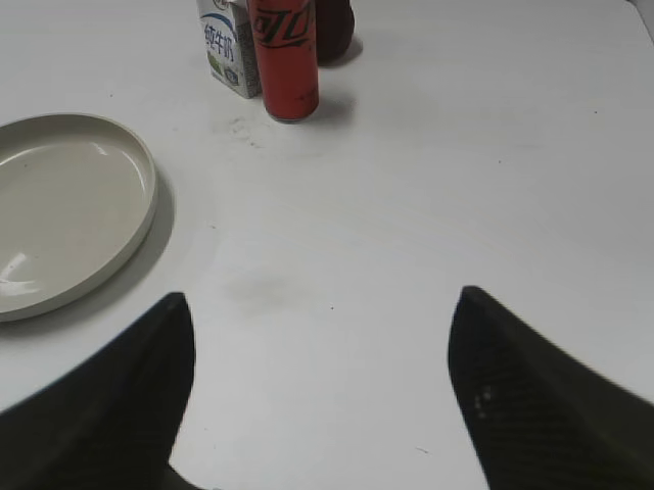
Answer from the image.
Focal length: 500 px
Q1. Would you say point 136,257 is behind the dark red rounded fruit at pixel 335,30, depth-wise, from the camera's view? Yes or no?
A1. No.

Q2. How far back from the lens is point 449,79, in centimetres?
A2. 52.7 centimetres.

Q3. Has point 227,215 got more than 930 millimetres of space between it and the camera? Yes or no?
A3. No.

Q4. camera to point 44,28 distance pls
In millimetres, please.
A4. 616 millimetres.

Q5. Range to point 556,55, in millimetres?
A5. 542 millimetres.

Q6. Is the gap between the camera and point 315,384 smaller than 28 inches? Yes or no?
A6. Yes.

